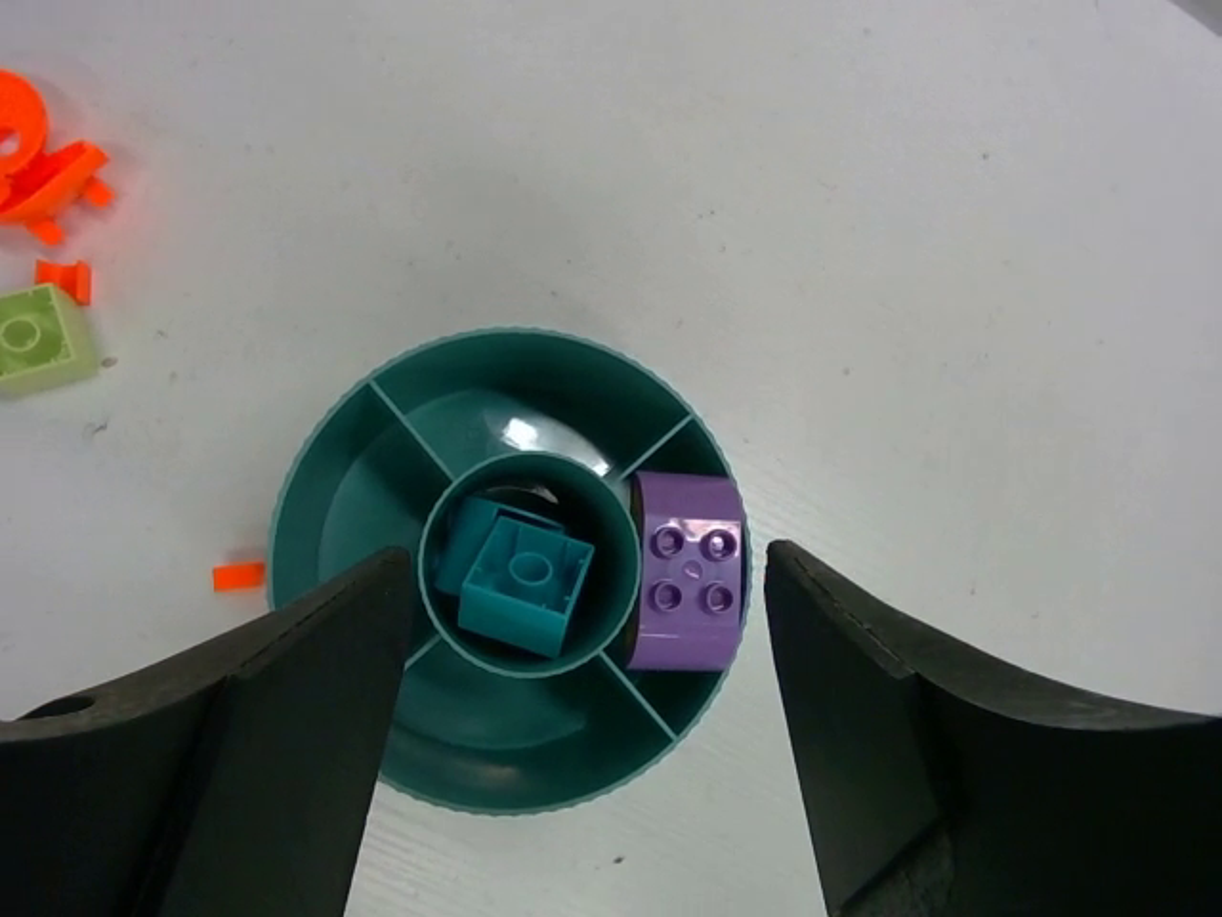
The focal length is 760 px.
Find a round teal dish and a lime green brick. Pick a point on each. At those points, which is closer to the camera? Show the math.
Round teal dish: at (510, 415), depth ~ 30.9 cm
Lime green brick: at (48, 352), depth ~ 27.8 cm
Depths: 27.8 < 30.9
Closer to the camera: lime green brick
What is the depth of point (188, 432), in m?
0.303
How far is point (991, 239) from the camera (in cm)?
39.9
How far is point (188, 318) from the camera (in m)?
0.309
